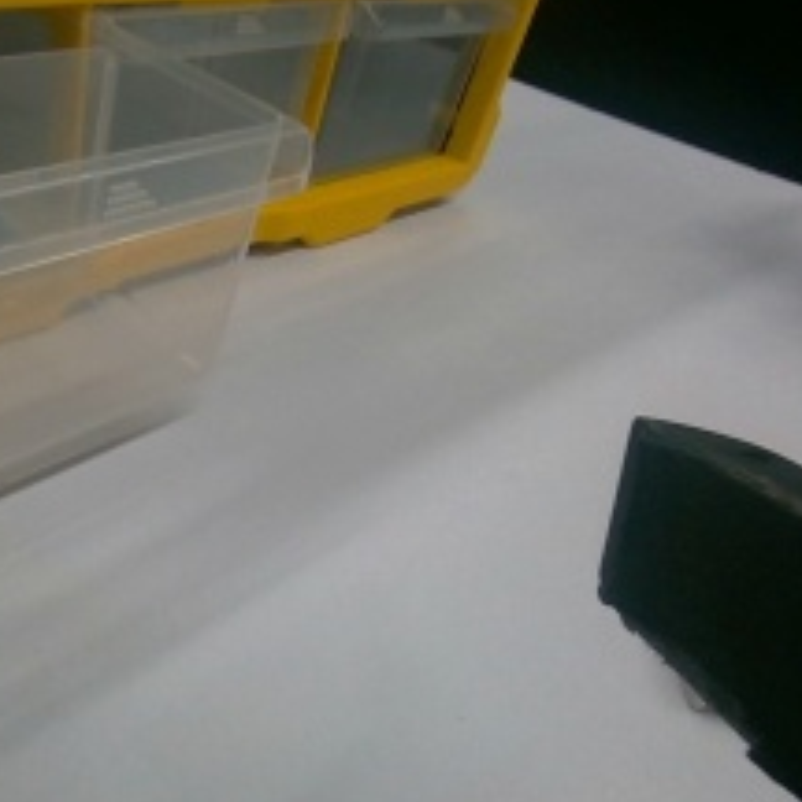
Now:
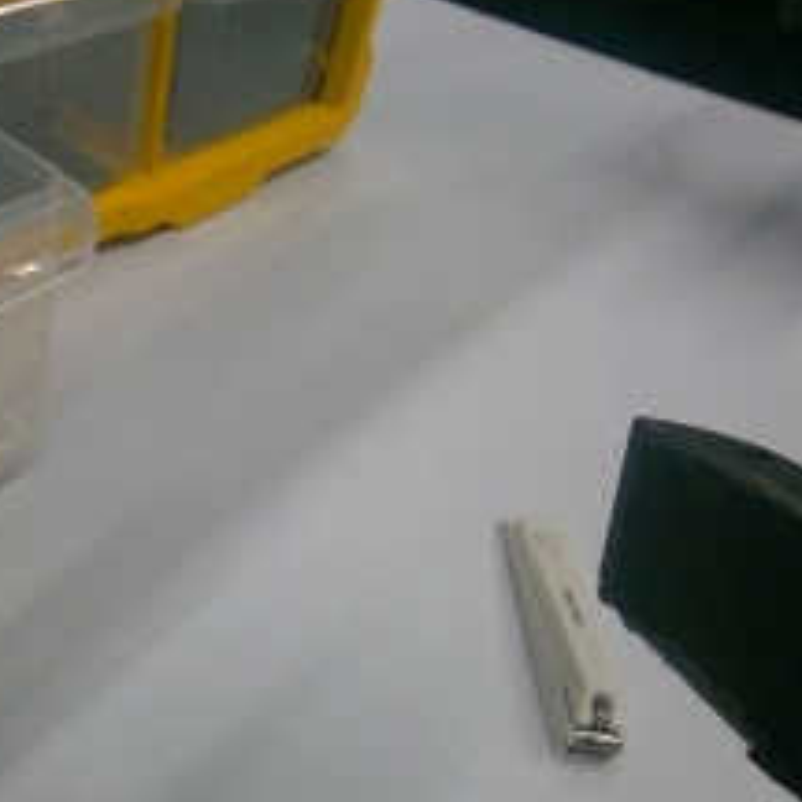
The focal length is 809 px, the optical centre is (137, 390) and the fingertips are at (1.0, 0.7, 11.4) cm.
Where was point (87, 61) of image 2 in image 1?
[259, 76]
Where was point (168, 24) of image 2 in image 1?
[332, 53]
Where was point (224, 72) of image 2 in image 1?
[364, 113]
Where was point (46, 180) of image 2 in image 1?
[266, 119]
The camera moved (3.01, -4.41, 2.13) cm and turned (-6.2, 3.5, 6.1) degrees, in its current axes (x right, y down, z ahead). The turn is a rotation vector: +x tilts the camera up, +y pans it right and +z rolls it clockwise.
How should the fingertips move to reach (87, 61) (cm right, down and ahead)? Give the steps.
Match in image 1: (259, 76)
Lens distortion: small
Without the rotation = (259, 76) rotated by (6.2, -3.5, -6.1) degrees = (174, -36)
Parallax in y = -36 - 61 = -97 px
Pixels from centre = -36 - 390 = -426 px
Depth = (focal length * move down - pixels from centre * move ahead) / parallax = (809 * (-4.41) - (-426) * 2.13) / (-97) = (-3567.69 - (-907.38)) / (-97) = -2660.31 / (-97) = 27.4 cm
Right of the camera = (x - centre x) * depth / focal length = (87 - 137) * 27.4 / 809 = -1.7 cm
Down from the camera = (y - centre y) * depth / focal length = (61 - 390) * 27.4 / 809 = -11.1 cm
From the fingertips = (right, down, depth) - fingertips = (-1.7, -11.1, 27.4) - (1.0, 0.7, 11.4) = (-2.7, -11.8, 16.0) cm
Is that point where the fingertips would close? no
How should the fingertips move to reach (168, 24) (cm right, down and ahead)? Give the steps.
Match in image 1: (332, 53)
Lens distortion: small
Without the rotation = (332, 53) rotated by (6.2, -3.5, -6.1) degrees = (247, -68)
Parallax in y = -68 - 24 = -92 px
Pixels from centre = -68 - 390 = -458 px
Depth = (focal length * move down - pixels from centre * move ahead) / parallax = (809 * (-4.41) - (-458) * 2.13) / (-92) = (-3567.69 - (-975.54)) / (-92) = -2592.15 / (-92) = 28.2 cm
Right of the camera = (x - centre x) * depth / focal length = (168 - 137) * 28.2 / 809 = 1.1 cm
Down from the camera = (y - centre y) * depth / focal length = (24 - 390) * 28.2 / 809 = -12.8 cm
From the fingertips = (right, down, depth) - fingertips = (1.1, -12.8, 28.2) - (1.0, 0.7, 11.4) = (0.1, -13.5, 16.8) cm
Is that point where the fingertips would close? no
